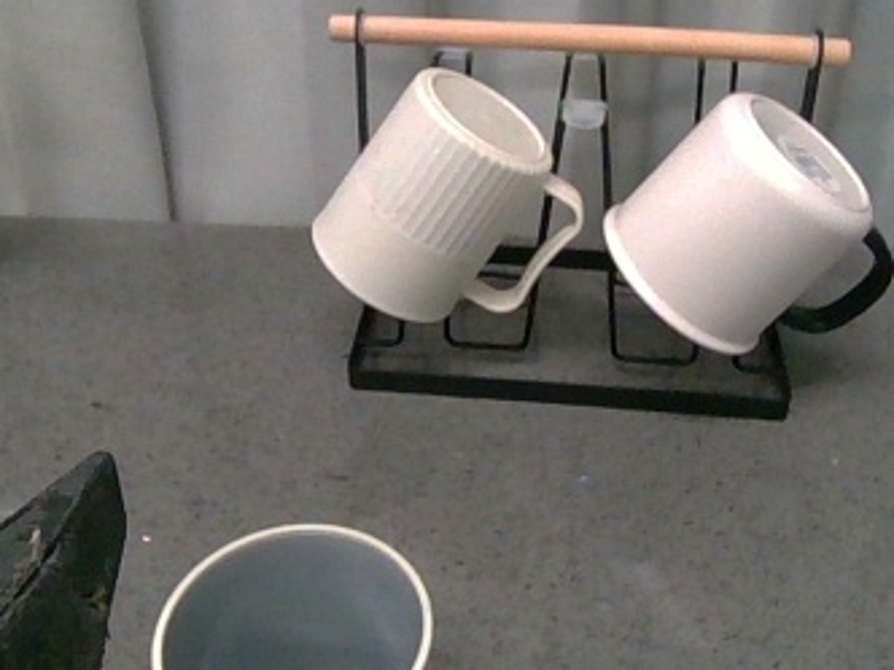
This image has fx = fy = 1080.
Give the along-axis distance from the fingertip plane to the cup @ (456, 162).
34.7 centimeters.
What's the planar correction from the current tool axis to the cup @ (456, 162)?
Left: 0.8 centimeters and down: 13.5 centimeters.
